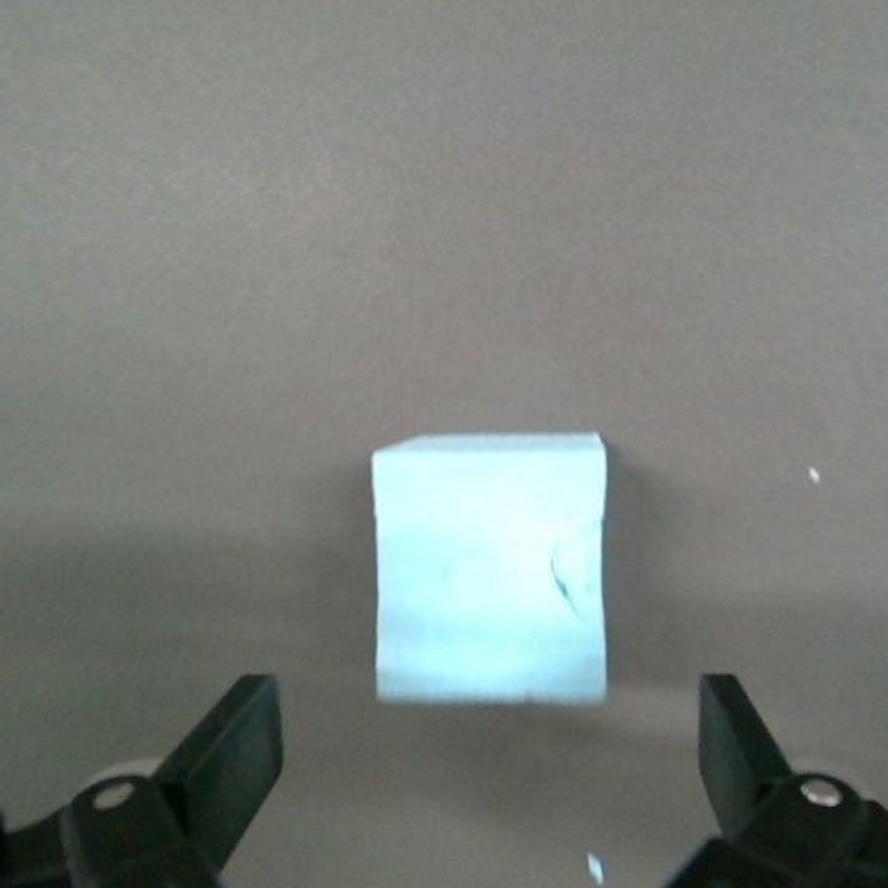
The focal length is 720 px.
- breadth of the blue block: 0.06 m
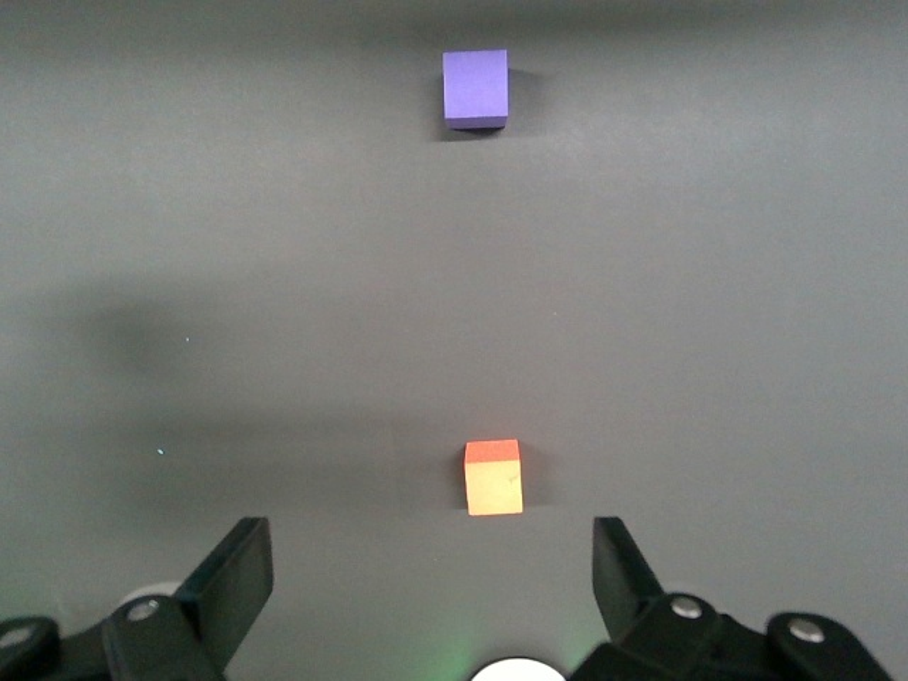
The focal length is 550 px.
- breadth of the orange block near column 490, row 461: 0.06 m
